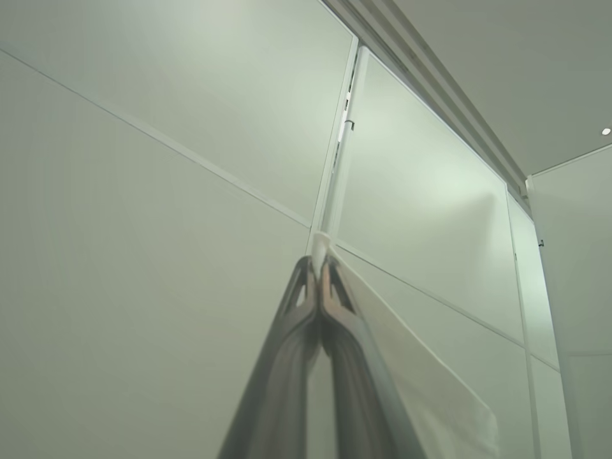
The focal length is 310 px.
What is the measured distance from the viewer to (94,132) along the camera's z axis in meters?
0.298

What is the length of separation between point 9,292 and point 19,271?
0.069ft

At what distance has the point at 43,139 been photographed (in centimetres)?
30.0

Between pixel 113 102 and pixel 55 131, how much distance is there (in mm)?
60

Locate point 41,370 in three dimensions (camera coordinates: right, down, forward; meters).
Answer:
(-0.259, 0.138, 0.308)

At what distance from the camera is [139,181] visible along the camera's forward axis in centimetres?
31.4

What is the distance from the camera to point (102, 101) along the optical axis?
31.4 cm

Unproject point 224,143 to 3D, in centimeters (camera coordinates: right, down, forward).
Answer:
(-9.5, -10.1, 36.7)

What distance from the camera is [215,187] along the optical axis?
0.354m

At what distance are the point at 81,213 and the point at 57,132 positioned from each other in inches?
3.12

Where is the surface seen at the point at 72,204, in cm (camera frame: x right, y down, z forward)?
(-21.8, -2.3, 29.5)

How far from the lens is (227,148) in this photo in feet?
1.215

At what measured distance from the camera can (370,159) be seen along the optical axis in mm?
584

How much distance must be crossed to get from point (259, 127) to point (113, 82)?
16.1 centimetres

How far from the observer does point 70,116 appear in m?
0.299

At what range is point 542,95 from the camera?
1015 mm

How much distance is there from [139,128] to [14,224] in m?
0.160
